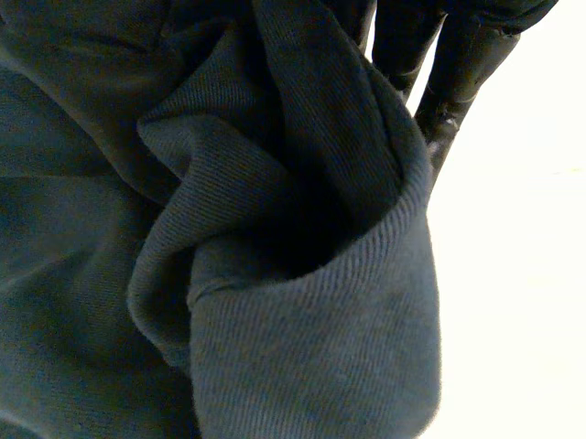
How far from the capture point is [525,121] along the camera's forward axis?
0.451 metres

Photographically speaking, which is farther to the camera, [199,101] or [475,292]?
[475,292]

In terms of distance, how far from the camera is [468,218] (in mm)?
448

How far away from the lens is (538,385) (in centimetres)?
37.8

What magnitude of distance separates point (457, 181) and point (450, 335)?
18.9cm

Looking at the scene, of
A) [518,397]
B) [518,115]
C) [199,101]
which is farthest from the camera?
[518,115]

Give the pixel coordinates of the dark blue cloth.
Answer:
(276, 275)

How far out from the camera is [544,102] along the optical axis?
0.446 meters

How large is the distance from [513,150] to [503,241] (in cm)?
11.9

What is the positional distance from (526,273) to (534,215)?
72mm

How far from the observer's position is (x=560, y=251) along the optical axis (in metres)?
0.413

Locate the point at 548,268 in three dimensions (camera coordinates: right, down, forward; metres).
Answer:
(0.297, 0.060, 0.411)

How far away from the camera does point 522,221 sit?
433 mm

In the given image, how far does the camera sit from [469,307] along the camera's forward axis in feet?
1.375

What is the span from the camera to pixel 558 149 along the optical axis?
0.434 metres

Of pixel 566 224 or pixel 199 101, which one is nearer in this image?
pixel 199 101

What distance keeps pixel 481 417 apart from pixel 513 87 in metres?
0.396

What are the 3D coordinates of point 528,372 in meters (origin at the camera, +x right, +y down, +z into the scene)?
(0.257, 0.169, 0.385)
